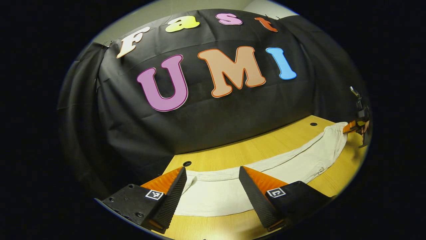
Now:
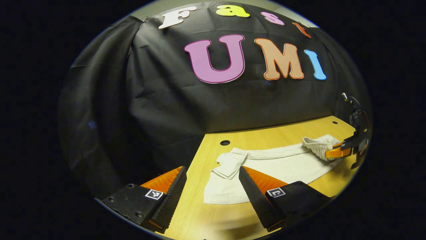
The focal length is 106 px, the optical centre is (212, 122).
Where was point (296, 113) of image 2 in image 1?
[262, 123]
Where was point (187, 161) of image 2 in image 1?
hidden
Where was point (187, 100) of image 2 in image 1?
[149, 128]
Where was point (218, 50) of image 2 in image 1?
[163, 76]
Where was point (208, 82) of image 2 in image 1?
[161, 110]
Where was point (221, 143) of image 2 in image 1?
[184, 164]
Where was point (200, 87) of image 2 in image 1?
[156, 116]
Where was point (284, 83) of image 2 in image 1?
[239, 95]
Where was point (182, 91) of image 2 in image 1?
[142, 120]
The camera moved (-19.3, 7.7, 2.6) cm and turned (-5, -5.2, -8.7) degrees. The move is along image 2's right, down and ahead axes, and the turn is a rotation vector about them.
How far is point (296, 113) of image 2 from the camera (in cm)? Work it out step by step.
Match in image 1: (262, 123)
Lens distortion: too large to triangulate
Depth ≈ 53.5 cm
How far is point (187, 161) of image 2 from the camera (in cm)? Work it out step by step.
Match in image 1: hidden, so can't triangulate
Depth ≈ 73.5 cm
